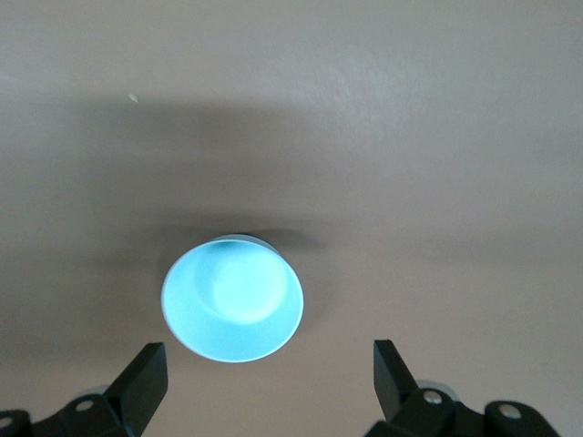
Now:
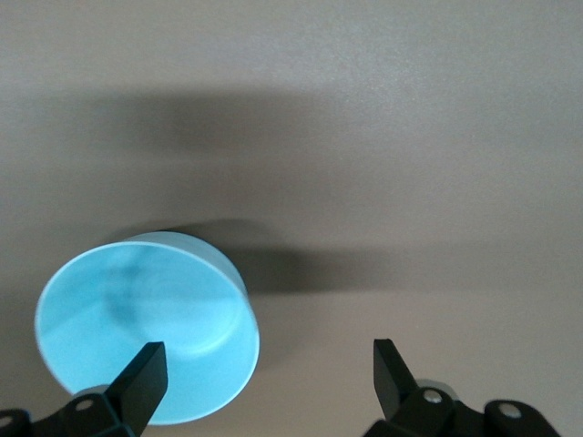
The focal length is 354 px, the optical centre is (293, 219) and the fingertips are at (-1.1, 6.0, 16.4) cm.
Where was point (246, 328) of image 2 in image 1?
[291, 299]
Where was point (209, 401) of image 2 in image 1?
[261, 349]
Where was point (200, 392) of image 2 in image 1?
[255, 344]
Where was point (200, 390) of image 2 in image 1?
[255, 343]
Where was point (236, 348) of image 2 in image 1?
[282, 314]
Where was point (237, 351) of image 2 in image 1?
[283, 317]
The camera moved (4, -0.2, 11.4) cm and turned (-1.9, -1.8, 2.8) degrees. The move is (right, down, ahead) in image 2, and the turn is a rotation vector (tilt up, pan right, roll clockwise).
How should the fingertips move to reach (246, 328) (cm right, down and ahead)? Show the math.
Same point in image 1: (291, 299)
Lens distortion: small
Without the rotation = (291, 299) rotated by (1.9, 1.8, -2.8) degrees = (306, 287)
Disparity in x = 306 - 246 = 60 px
Pixels from centre = 306 - 293 = 13 px
Depth = (focal length * move right - pixels from centre * move ahead) / disparity = (354 * 4 - 13 * 11.4) / 60 = (1416 - 148.2) / 60 = 1267.8 / 60 = 21.1 cm
Right of the camera = (x - centre x) * depth / focal length = (246 - 293) * 21.1 / 354 = -2.8 cm
Down from the camera = (y - centre y) * depth / focal length = (328 - 219) * 21.1 / 354 = 6.5 cm
Offset = (right, down, depth) - fingertips = (-2.8, 6.5, 21.1) - (-1.1, 6.0, 16.4) = (-1.7, 0.5, 4.7) cm
If I closed now, would that point be between the fingertips? no
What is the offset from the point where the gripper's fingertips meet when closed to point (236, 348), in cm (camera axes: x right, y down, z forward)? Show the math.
Same point in image 1: (282, 314)
Lens distortion: small
Without the rotation = (282, 314) rotated by (1.9, 1.8, -2.8) degrees = (297, 302)
Disparity in x = 297 - 236 = 61 px
Pixels from centre = 297 - 293 = 4 px
Depth = (focal length * move right - pixels from centre * move ahead) / disparity = (354 * 4 - 4 * 11.4) / 61 = (1416 - 45.6) / 61 = 1370.4 / 61 = 22.5 cm
Right of the camera = (x - centre x) * depth / focal length = (236 - 293) * 22.5 / 354 = -3.6 cm
Down from the camera = (y - centre y) * depth / focal length = (348 - 219) * 22.5 / 354 = 8.2 cm
Offset = (right, down, depth) - fingertips = (-3.6, 8.2, 22.5) - (-1.1, 6.0, 16.4) = (-2.5, 2.2, 6.1) cm
If I closed now, would that point be between the fingertips? no
